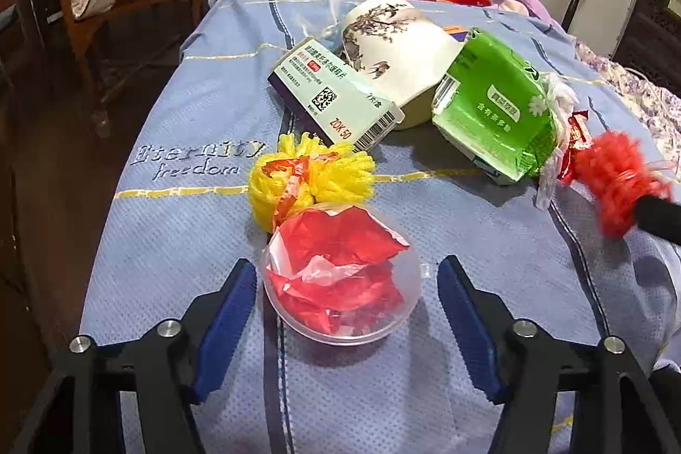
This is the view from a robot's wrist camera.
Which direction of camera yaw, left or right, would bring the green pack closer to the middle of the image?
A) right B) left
A
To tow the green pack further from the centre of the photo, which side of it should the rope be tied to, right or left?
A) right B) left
A
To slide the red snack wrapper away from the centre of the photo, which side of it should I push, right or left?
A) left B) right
A
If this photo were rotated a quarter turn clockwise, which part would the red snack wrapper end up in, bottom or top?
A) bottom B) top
A
